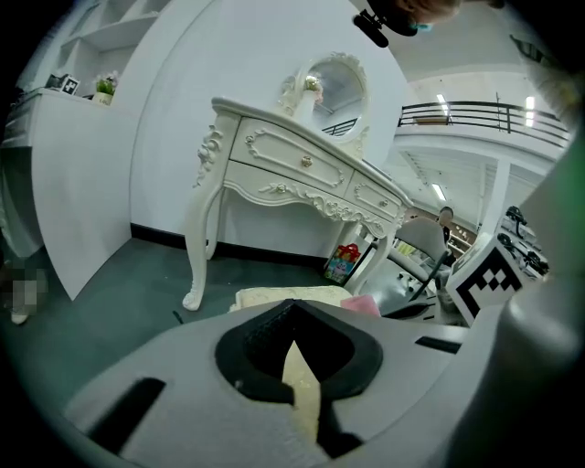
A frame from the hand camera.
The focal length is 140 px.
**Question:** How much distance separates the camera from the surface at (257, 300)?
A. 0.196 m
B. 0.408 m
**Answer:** A

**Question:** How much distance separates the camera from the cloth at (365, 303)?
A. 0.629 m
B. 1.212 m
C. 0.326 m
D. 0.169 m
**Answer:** D

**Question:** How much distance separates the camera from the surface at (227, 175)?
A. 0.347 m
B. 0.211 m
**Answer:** A

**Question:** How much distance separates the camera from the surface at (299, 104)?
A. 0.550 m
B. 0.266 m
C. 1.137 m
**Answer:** A

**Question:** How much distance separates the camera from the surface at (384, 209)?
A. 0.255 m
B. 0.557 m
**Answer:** B

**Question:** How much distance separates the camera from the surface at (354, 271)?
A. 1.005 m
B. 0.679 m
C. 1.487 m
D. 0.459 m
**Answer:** A

